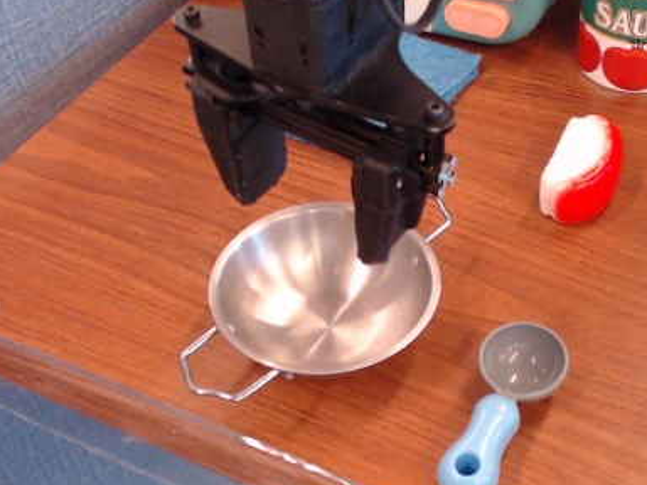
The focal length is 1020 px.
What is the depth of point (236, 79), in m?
0.333
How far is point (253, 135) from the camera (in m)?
0.348
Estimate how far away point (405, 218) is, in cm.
34.5
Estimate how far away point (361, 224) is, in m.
0.327
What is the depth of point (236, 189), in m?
0.357
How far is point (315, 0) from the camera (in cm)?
27.6
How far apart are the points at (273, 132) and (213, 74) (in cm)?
3.6
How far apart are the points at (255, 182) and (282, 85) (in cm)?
6.6
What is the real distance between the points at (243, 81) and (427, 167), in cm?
7.2
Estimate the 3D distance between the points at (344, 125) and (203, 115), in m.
0.051
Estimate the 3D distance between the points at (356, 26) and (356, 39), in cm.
0.5
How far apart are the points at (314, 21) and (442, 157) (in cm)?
5.5
